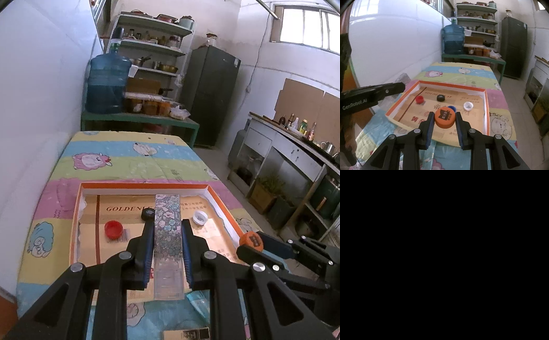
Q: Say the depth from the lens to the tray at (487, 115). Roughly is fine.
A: 218mm
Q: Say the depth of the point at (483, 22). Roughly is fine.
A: 1571mm
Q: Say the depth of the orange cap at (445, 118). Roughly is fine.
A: 108mm
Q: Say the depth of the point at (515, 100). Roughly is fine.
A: 977mm
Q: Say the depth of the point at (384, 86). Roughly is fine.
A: 106mm
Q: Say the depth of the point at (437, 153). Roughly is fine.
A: 151mm
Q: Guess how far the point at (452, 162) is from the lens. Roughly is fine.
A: 129mm
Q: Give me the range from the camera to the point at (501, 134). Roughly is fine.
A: 173mm
